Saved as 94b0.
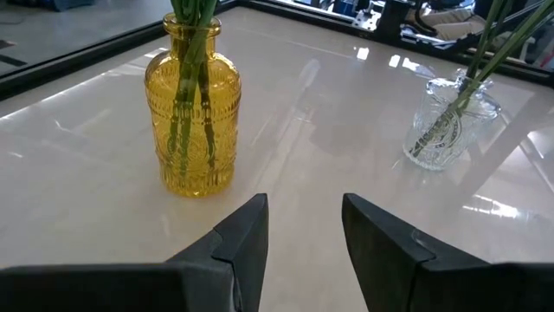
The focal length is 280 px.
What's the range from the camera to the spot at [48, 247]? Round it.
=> 18 cm
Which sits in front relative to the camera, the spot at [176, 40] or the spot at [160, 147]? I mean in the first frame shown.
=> The spot at [176, 40]
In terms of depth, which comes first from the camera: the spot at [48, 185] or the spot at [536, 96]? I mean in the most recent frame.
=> The spot at [48, 185]
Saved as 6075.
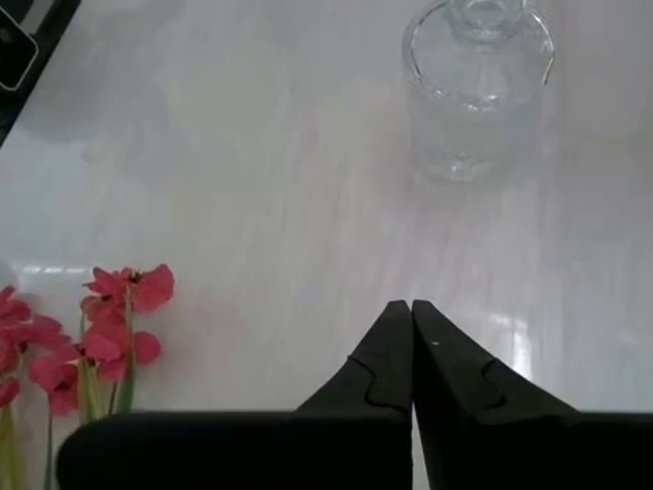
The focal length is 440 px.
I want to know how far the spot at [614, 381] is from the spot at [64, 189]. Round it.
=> 33 cm
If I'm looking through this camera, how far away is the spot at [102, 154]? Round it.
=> 29 cm
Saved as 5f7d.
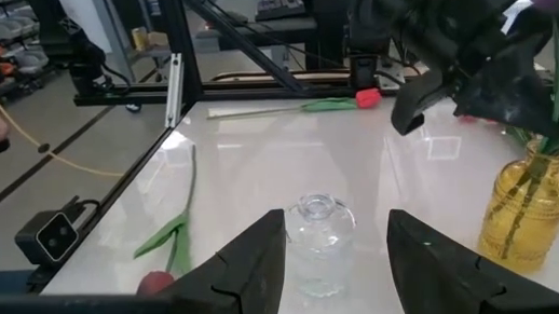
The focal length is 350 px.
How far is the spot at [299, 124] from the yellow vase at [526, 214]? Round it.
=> 41 cm
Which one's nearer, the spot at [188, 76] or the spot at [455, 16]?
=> The spot at [455, 16]
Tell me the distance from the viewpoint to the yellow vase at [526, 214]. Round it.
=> 29 cm
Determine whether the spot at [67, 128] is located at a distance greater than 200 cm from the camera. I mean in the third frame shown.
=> Yep
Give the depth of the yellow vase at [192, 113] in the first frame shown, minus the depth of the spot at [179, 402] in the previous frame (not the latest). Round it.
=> -4 cm
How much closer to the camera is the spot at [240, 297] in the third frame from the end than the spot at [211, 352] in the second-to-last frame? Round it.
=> 17 cm
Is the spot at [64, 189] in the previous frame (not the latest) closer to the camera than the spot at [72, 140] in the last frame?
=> Yep
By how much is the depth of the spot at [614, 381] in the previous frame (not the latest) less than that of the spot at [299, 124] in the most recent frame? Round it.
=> 44 cm
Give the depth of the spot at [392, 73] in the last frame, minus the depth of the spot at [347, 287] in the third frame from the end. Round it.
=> 54 cm
